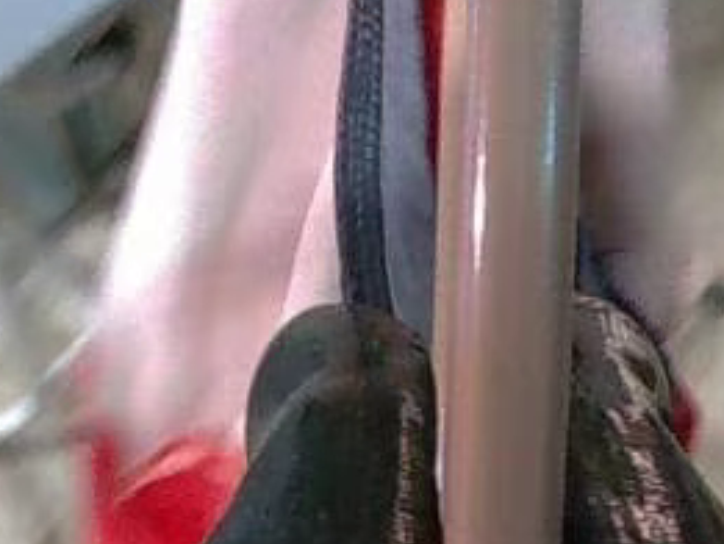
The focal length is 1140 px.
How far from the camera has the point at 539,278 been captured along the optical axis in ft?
0.200

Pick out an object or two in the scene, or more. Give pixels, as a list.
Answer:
- pink hanger [517, 131]

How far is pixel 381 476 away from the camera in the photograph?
66 millimetres

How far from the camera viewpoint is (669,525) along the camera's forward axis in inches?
2.45

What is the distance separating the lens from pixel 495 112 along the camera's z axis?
0.061 m

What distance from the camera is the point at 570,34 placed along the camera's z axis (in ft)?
0.204

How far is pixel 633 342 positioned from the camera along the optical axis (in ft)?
0.277

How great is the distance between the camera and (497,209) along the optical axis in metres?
0.061
